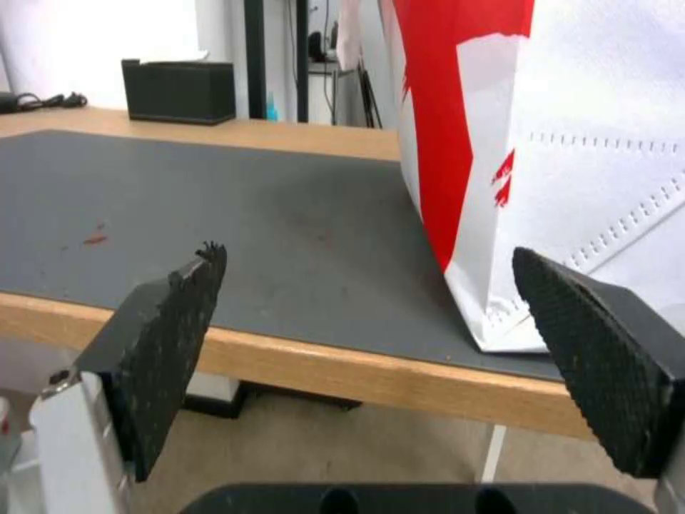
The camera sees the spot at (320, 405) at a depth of 123.3 cm.
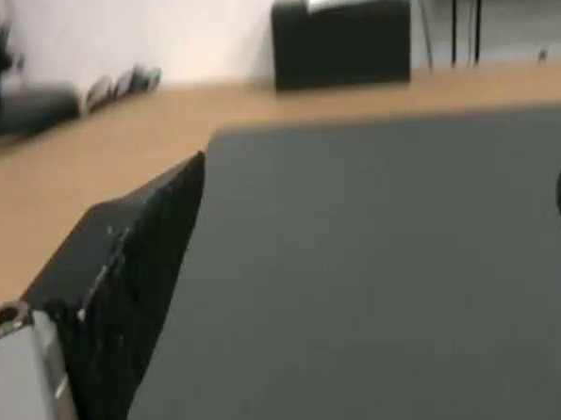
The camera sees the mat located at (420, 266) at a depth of 27.2 cm.
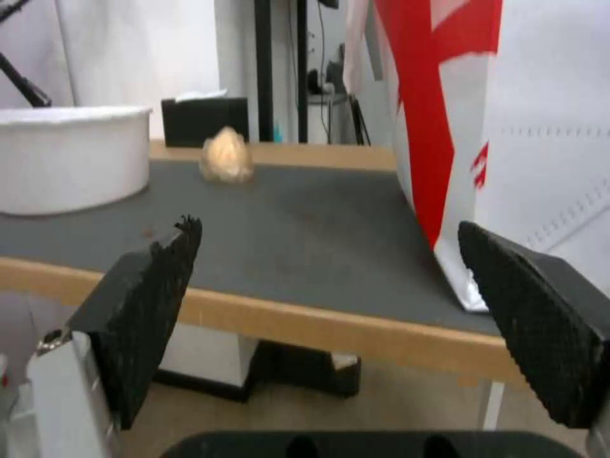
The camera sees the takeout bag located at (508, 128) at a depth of 21.0 cm.
